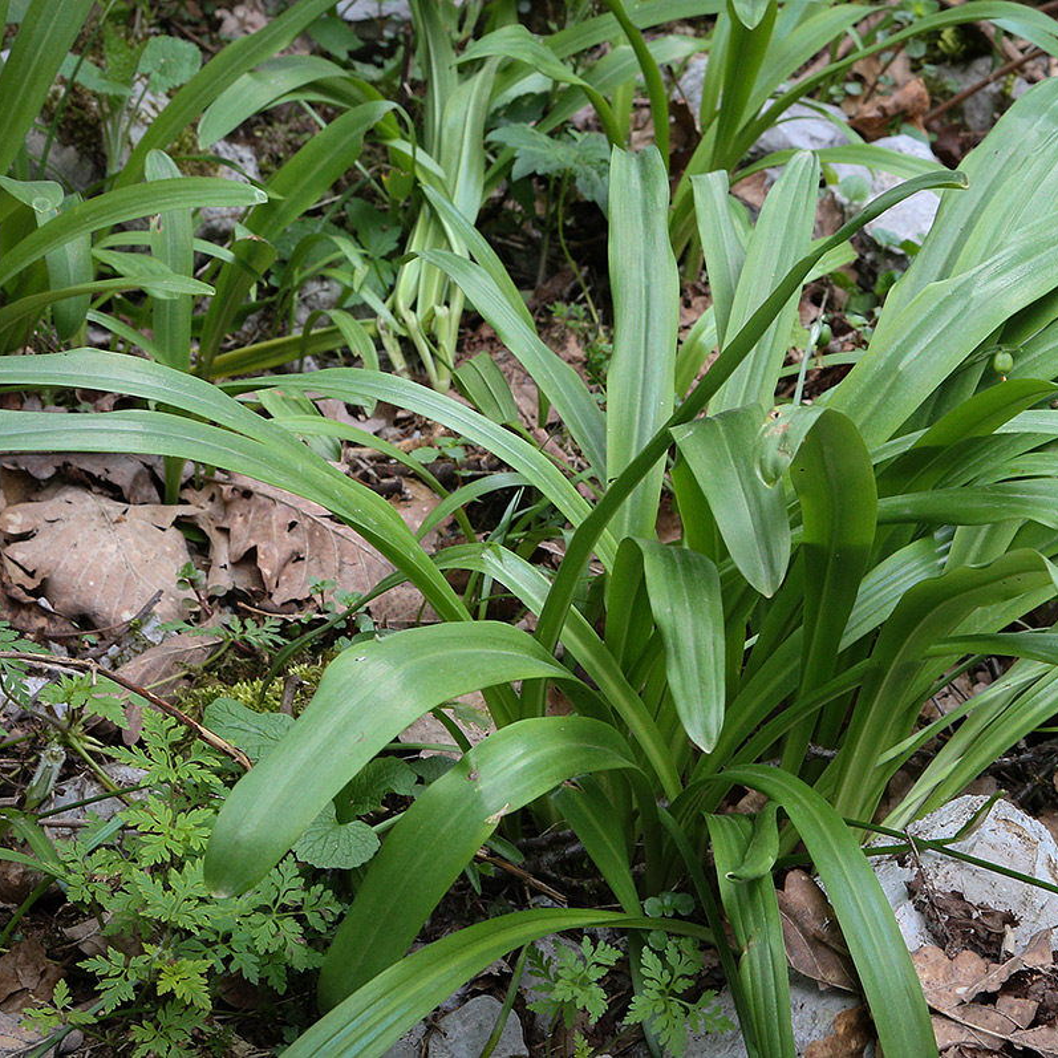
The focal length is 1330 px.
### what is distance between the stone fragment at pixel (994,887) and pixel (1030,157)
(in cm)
approx. 34.1cm

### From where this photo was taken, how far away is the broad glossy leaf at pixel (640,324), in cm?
approx. 59.7cm

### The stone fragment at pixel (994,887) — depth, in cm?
approx. 53.6cm

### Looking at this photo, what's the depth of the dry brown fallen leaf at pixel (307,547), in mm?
approx. 721mm

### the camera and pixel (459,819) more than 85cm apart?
no

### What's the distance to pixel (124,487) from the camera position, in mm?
approx. 723mm

